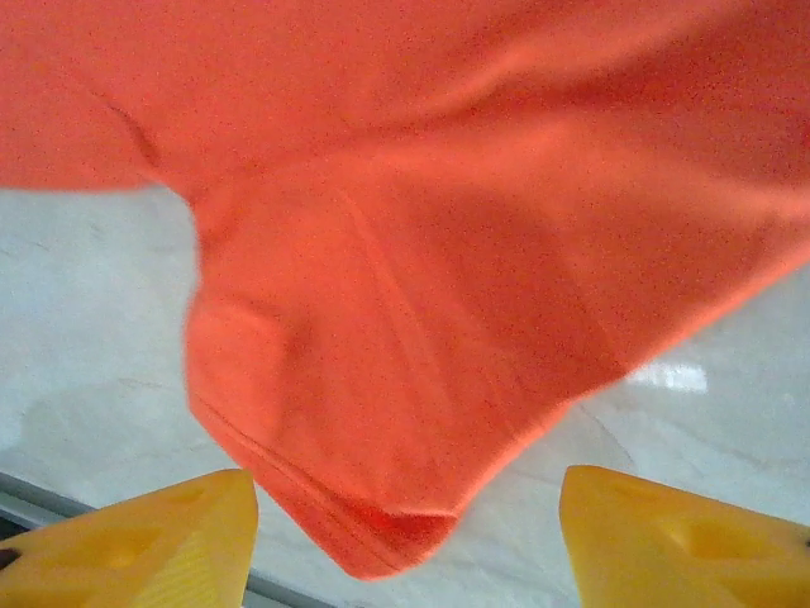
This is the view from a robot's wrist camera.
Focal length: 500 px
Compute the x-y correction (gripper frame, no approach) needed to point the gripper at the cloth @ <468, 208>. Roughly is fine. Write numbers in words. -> right two centimetres; up four centimetres
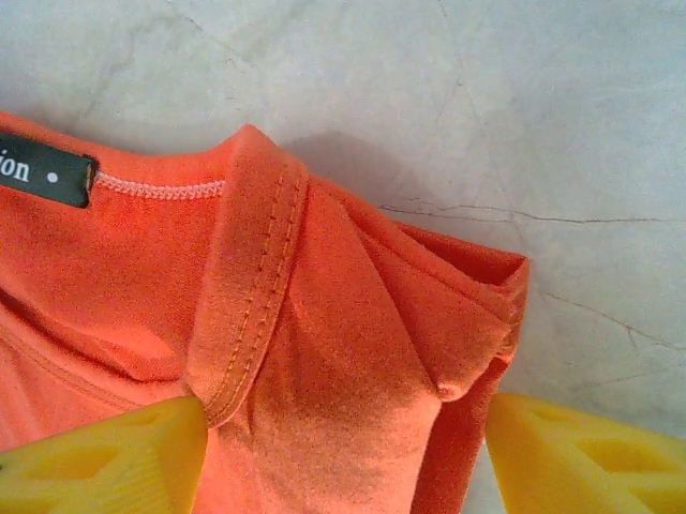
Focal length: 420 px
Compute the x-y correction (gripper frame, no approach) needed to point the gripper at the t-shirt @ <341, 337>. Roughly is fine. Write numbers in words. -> left zero centimetres; up two centimetres
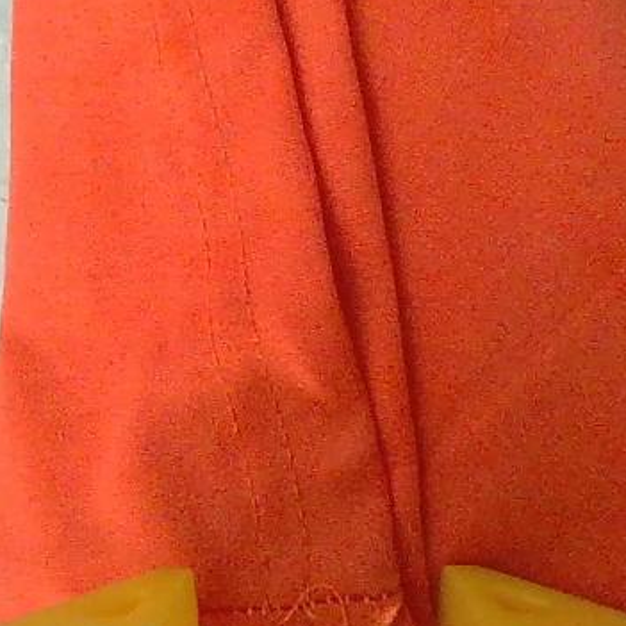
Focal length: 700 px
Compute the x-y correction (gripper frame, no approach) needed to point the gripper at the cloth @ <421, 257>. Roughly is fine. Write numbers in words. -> right one centimetre; up four centimetres
